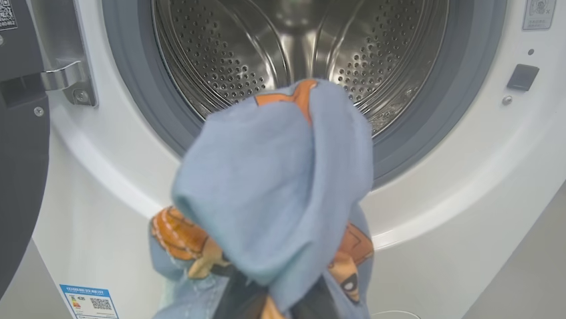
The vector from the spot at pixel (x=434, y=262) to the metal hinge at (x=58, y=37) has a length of 0.434 metres.
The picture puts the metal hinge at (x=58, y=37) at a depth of 0.243 metres.
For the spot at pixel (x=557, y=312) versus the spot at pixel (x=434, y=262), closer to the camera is the spot at pixel (x=434, y=262).
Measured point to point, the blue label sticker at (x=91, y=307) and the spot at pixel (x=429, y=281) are 0.450 metres apart.
